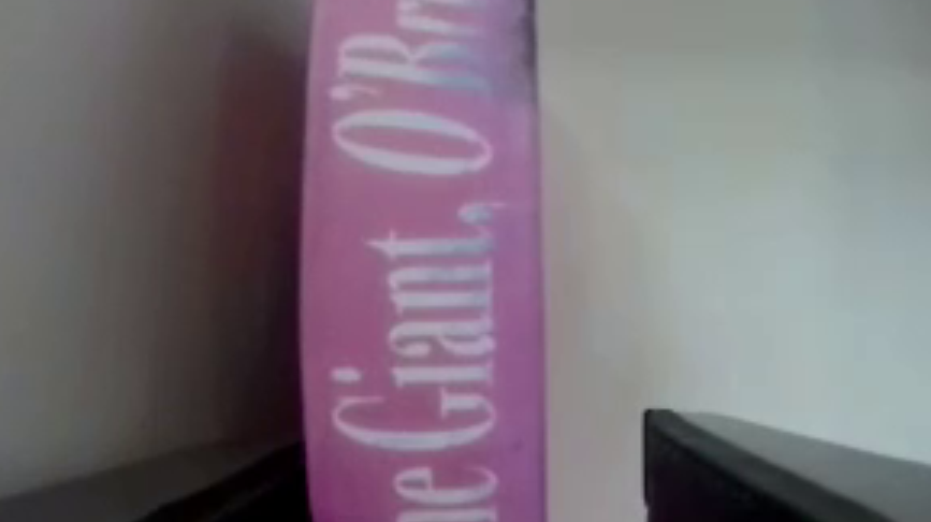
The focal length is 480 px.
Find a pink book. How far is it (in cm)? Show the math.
Location: (423, 259)
Edges: (304, 323), (542, 323)
Size in pixels = 542 − 304 = 238 px
Physical size ≈ 2.7 cm
Distance from the camera = focal length × physical size / size in pixels = 480 × 2.7 / 238 = 5.4 cm
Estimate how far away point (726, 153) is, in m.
0.219
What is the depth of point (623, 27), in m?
0.223
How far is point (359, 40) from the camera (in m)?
0.046
